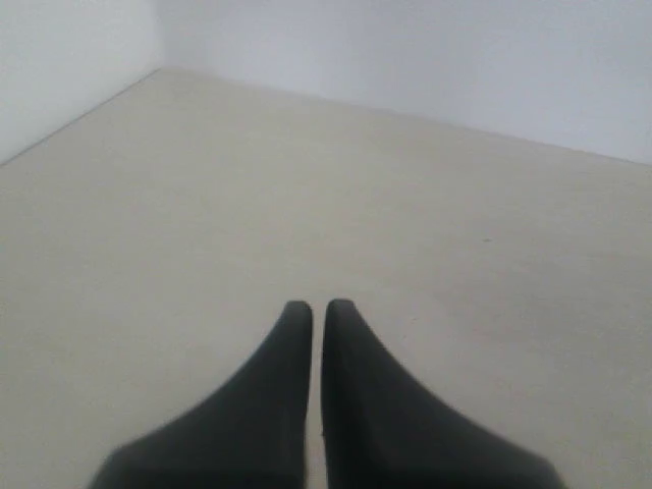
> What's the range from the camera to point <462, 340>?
roughly 34.9 centimetres
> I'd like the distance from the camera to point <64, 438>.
roughly 28.2 centimetres
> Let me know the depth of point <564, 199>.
roughly 49.3 centimetres
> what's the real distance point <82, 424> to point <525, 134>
roughly 52.2 centimetres
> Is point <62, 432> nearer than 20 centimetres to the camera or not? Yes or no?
no
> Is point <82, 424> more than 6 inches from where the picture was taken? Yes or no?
yes
